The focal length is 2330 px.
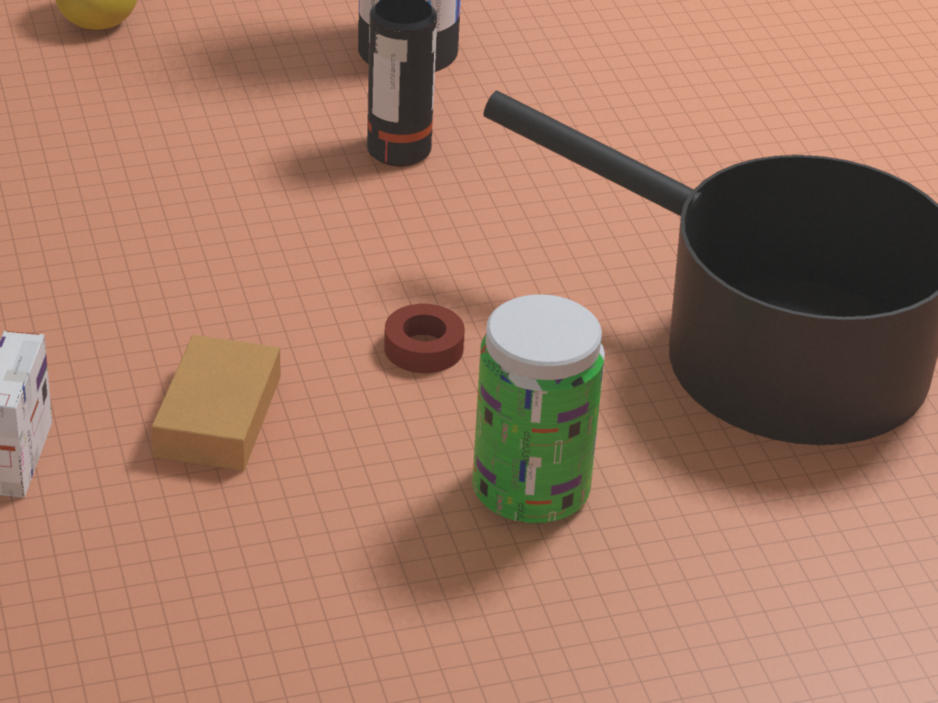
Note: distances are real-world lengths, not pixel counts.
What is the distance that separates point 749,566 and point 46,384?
49.5cm

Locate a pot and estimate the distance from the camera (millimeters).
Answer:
(794, 263), 1788 millimeters

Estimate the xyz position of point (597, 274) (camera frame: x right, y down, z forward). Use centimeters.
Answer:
(9.9, -6.0, 179.9)

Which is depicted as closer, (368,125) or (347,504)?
(347,504)

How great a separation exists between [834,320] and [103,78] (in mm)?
723

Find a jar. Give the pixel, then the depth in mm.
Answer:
(538, 408), 1504 mm

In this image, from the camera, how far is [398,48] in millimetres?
1828

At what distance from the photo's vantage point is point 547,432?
1.516 m

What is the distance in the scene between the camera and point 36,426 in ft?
5.198

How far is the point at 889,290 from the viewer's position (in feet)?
5.782

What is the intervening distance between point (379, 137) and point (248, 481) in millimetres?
400

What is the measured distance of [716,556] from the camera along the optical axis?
1.556 m

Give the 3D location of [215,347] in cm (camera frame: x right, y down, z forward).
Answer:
(-18.0, -0.3, 166.1)

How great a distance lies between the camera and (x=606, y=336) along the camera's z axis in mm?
1738

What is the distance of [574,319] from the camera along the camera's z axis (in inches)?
59.93

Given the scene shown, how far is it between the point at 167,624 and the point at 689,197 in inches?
19.45

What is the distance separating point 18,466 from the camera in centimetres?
155.3

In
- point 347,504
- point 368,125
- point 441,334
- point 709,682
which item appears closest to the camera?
point 709,682

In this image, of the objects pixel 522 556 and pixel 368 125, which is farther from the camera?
pixel 368 125
